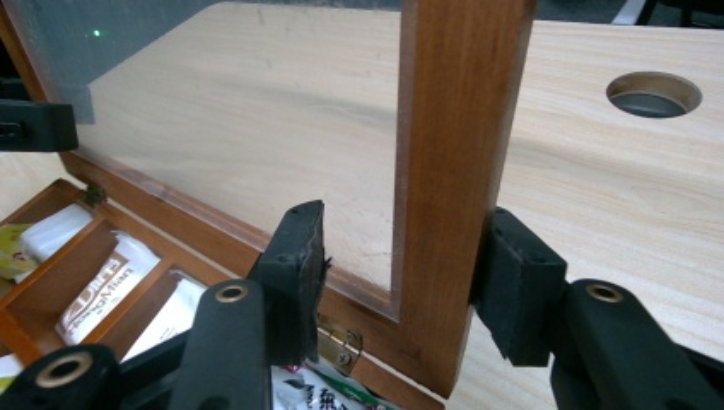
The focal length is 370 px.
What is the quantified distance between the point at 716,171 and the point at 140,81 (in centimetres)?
27.7

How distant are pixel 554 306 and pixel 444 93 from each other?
0.045 metres

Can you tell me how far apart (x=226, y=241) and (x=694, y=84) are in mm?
293

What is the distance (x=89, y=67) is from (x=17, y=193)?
0.798ft

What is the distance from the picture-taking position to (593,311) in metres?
0.060

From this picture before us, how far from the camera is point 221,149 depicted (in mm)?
122

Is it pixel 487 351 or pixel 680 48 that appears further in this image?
pixel 680 48

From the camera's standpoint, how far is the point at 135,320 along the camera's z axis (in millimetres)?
156

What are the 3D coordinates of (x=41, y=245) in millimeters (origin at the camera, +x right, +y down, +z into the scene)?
(-173, 22, 200)

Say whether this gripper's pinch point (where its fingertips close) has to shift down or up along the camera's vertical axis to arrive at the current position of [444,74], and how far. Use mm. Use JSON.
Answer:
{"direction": "up", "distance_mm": 27}

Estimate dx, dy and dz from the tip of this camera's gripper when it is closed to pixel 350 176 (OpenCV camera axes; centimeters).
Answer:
(-1.1, -1.3, -2.9)

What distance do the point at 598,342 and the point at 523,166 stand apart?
7.22 inches

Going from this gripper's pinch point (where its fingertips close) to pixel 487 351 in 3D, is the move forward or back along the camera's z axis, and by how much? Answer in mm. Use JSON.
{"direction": "forward", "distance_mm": 49}

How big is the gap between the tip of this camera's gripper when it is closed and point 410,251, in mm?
32

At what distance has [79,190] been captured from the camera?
0.720 ft

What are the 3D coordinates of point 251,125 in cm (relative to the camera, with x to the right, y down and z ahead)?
(-2.9, -2.1, 9.9)

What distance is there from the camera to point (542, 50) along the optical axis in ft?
0.958

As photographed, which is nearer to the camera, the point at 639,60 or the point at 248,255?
the point at 248,255

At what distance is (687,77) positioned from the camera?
0.239 meters

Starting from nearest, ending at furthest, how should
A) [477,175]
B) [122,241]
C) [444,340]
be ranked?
[477,175] → [444,340] → [122,241]

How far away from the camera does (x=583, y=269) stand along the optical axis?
17.5cm

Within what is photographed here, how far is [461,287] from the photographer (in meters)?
0.077

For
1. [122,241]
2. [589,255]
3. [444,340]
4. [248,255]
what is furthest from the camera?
[122,241]

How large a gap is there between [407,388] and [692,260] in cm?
15.5

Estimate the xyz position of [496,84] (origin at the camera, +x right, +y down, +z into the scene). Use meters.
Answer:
(0.020, -0.018, 0.056)

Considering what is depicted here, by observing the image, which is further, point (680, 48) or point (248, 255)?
point (680, 48)

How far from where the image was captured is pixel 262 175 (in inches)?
4.28
